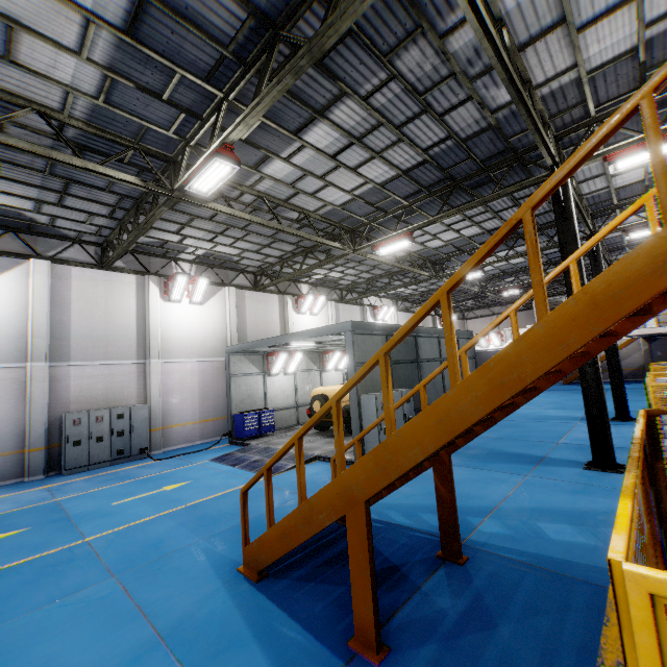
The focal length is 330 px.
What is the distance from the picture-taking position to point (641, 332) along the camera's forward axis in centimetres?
2159

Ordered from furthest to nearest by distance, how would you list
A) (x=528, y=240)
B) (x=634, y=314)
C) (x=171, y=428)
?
(x=171, y=428) > (x=634, y=314) > (x=528, y=240)

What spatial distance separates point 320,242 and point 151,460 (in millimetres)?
11025

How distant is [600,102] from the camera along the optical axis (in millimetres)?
8406

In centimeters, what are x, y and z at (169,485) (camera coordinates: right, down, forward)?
(-489, 452, 995)

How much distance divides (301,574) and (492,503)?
4262 millimetres

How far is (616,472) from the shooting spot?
812cm

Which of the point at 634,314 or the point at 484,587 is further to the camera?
the point at 484,587

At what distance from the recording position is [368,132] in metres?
8.73

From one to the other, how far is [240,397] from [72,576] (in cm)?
1053

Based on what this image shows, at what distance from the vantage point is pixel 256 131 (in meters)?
8.49

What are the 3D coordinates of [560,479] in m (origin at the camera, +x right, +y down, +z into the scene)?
(5.43, 3.51, 7.99)

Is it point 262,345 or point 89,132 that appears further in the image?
point 262,345

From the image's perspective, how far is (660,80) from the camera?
83.7 inches

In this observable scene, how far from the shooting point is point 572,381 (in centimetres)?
3397

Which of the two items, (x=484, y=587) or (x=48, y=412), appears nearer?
(x=484, y=587)

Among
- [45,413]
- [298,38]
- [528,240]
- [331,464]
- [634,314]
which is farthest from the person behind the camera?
[45,413]

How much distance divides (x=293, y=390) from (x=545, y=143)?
14770 mm

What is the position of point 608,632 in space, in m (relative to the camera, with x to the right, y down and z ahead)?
(2.95, 3.21, 3.58)

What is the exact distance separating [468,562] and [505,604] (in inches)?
36.7

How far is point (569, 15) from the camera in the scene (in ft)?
20.0

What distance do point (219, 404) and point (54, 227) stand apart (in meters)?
10.0

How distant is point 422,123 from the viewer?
865cm
